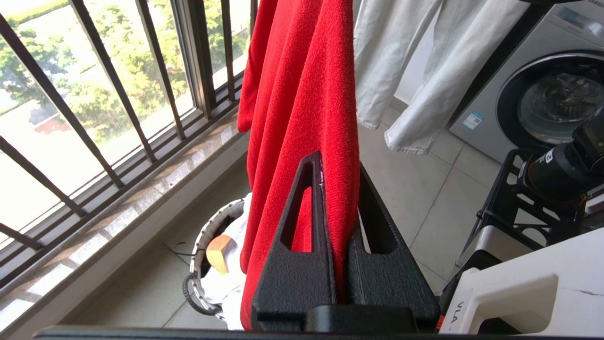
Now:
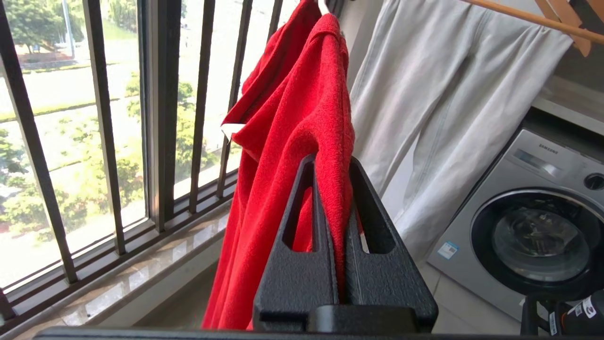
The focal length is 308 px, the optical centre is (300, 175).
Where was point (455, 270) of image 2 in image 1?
[479, 140]
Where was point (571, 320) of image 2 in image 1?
[535, 166]
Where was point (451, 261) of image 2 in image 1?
[475, 131]
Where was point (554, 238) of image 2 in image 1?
[588, 103]
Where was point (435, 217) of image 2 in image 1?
[450, 90]
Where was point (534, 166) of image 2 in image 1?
[578, 27]
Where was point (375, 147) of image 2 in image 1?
[396, 24]
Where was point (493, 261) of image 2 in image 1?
[516, 129]
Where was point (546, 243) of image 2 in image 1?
[579, 109]
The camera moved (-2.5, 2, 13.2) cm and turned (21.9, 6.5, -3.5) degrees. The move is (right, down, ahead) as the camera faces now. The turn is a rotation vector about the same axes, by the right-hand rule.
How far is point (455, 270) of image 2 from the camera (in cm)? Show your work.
In image 1: (479, 140)
Lens distortion: small
Without the rotation = (479, 140) rotated by (-21.9, -6.5, 3.5) degrees = (438, 269)
Parallax in x = 438 - 455 = -17 px
Pixels from centre = 438 - 300 = 138 px
Depth = (focal length × move right - pixels from centre × move ahead) / parallax = (308 × (-2.5) - 138 × 13.2) / (-17) = (-770 - 1821.6) / (-17) = -2591.6 / (-17) = 152.4 cm
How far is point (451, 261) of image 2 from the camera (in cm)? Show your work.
In image 1: (475, 131)
Lens distortion: small
Without the rotation = (475, 131) rotated by (-21.9, -6.5, 3.5) degrees = (434, 259)
Parallax in x = 434 - 451 = -17 px
Pixels from centre = 434 - 300 = 134 px
Depth = (focal length × move right - pixels from centre × move ahead) / parallax = (308 × (-2.5) - 134 × 13.2) / (-17) = (-770 - 1768.8) / (-17) = -2538.8 / (-17) = 149.3 cm
